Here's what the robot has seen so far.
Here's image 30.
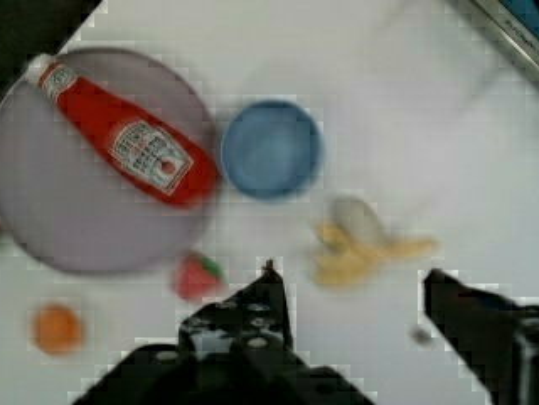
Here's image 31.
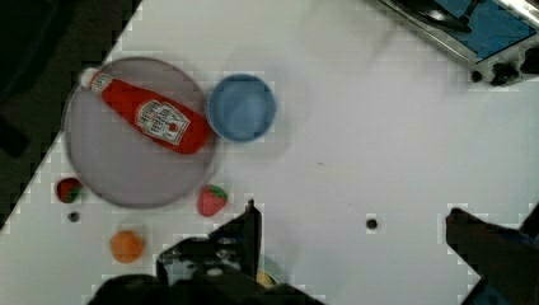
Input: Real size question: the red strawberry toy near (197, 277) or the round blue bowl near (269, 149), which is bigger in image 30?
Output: the round blue bowl
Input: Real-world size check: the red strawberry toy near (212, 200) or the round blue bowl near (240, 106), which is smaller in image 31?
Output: the red strawberry toy
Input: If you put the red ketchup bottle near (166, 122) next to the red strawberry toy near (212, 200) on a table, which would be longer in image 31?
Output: the red ketchup bottle
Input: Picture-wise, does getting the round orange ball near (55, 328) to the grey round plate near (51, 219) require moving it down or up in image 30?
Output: up
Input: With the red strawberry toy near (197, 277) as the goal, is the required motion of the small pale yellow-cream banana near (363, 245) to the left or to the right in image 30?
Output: left
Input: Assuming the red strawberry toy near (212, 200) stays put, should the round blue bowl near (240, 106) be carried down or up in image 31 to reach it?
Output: down
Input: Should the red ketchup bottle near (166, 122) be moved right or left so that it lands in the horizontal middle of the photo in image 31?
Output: right
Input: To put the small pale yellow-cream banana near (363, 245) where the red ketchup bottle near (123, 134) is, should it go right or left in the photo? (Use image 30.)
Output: left
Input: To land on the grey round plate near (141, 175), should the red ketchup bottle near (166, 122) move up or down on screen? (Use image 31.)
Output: down
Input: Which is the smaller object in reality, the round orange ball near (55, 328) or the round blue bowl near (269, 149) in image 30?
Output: the round orange ball
